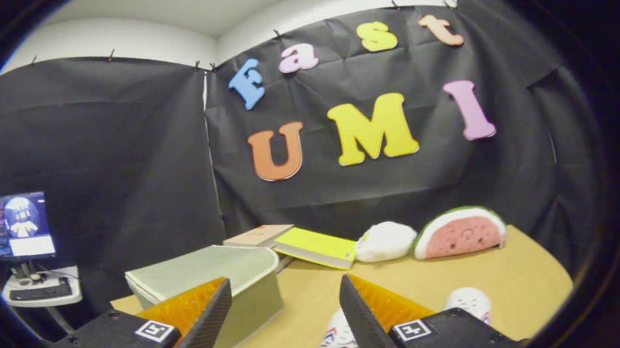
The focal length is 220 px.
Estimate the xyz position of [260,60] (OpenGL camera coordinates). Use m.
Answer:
(-0.289, 0.845, -1.166)

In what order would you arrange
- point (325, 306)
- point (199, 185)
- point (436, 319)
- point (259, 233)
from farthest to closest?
point (199, 185)
point (259, 233)
point (325, 306)
point (436, 319)

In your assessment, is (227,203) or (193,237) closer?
(193,237)

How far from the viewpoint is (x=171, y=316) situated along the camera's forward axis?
0.07 metres

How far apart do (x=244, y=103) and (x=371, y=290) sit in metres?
1.29

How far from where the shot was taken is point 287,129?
3.463 ft

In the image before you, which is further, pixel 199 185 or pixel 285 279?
pixel 199 185

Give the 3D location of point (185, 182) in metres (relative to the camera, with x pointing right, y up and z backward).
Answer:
(-0.694, -0.043, -1.067)

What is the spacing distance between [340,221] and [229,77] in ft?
4.13

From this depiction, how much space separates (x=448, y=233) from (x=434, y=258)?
8.8 centimetres

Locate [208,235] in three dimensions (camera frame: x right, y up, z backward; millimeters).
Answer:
(-569, -395, -1071)

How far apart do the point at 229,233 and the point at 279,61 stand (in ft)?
3.99

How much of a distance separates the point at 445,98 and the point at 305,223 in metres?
0.94

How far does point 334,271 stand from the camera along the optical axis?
1.829 feet

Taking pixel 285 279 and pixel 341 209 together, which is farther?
pixel 341 209

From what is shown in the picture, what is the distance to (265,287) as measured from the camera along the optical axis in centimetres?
33.9

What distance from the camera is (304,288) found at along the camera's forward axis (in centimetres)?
47.3

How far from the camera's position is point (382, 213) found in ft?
2.80

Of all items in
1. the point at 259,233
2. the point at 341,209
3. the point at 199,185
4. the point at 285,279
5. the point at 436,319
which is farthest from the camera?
the point at 199,185

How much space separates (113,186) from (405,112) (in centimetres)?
144.0

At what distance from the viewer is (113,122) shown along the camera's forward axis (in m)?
0.77

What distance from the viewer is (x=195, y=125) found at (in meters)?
1.21

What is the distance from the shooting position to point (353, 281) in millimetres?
130
